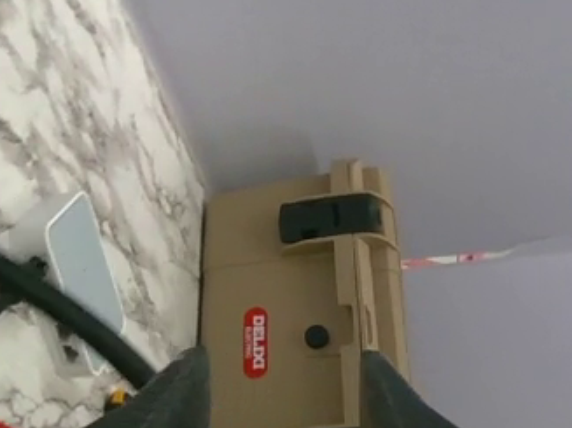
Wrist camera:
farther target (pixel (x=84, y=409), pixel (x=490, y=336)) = pixel (x=490, y=336)
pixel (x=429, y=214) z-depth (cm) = 93.4
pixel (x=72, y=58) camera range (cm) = 50.9
